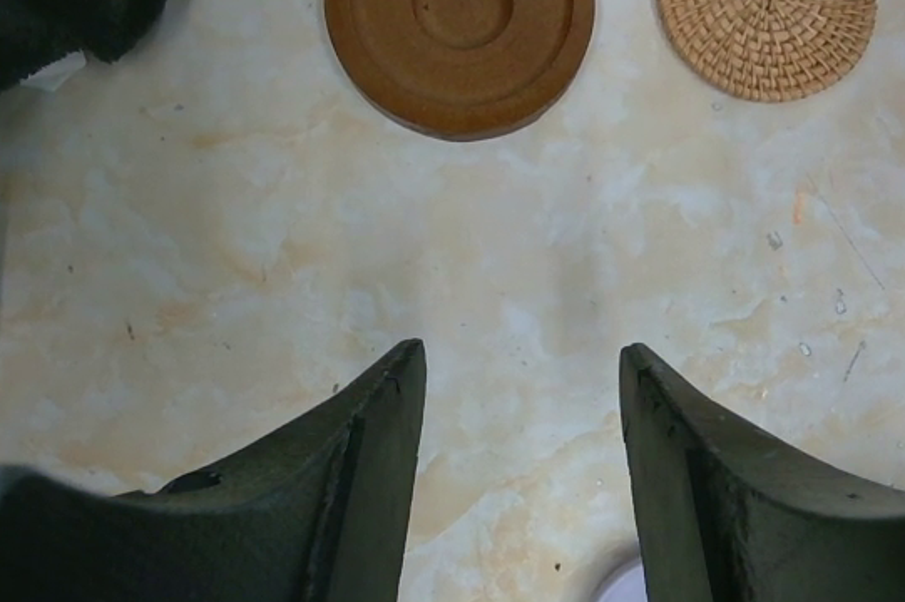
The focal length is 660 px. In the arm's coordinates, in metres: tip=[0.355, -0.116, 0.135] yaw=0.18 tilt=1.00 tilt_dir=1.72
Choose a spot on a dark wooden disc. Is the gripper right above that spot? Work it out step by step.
Dark wooden disc: at (460, 4)
Where the gripper would land: (509, 362)
Error right in the image ≈ -0.021 m
Error up in the image ≈ 0.147 m
Image right, in the arm's axes = (cos(yaw), sin(yaw)) = (cos(0.18), sin(0.18)) = (0.984, 0.179)
Image up, in the arm's axes = (-sin(yaw), cos(yaw)) = (-0.179, 0.984)
Move = error right × image right + error up × image up = -0.021 × (0.984, 0.179) + 0.147 × (-0.179, 0.984) = (-0.047, 0.141) m
Target = tip + move = (0.355, -0.116) + (-0.047, 0.141) = (0.308, 0.025) m
Distance to move = √((-0.047)² + 0.141²) = 0.149 m
Lined up (within 0.02 m)? 0.149 ≥ 0.02, so no
